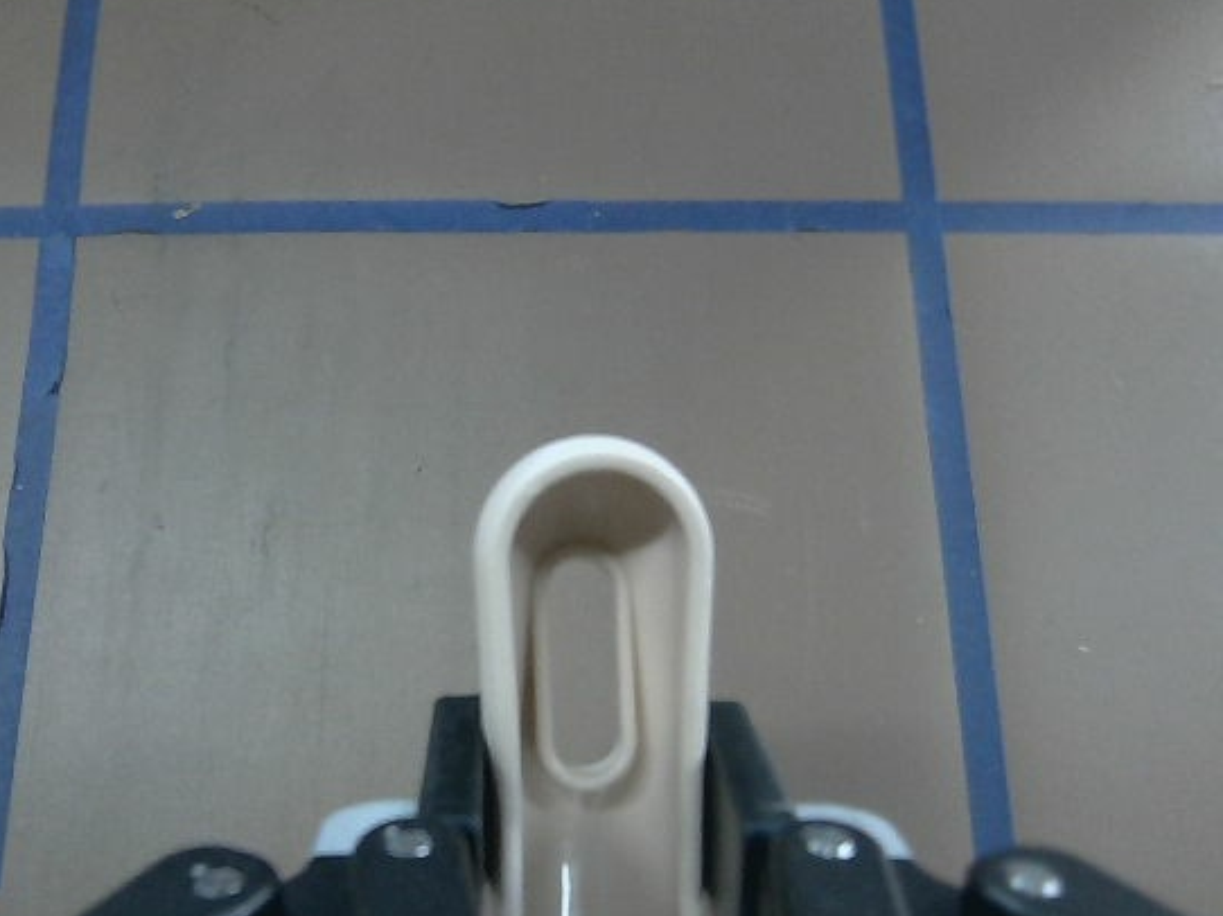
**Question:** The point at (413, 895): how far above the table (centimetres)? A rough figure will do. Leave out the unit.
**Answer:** 15

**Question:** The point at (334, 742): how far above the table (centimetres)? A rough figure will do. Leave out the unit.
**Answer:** 0

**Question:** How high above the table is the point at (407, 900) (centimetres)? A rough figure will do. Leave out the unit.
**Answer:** 15

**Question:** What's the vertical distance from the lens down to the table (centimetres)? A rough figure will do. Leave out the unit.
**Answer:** 25

